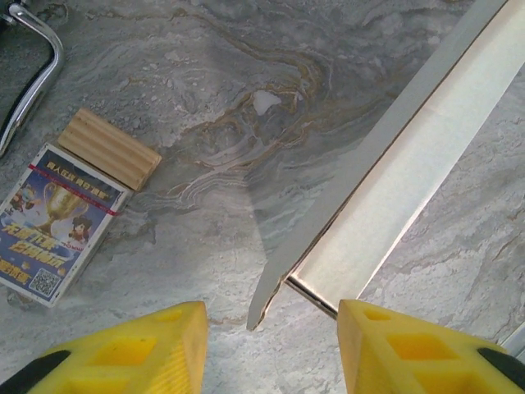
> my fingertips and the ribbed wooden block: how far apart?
Looks like 17.5 centimetres.
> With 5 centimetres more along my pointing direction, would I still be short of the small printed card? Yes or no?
yes
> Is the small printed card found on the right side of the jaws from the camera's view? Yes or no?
no
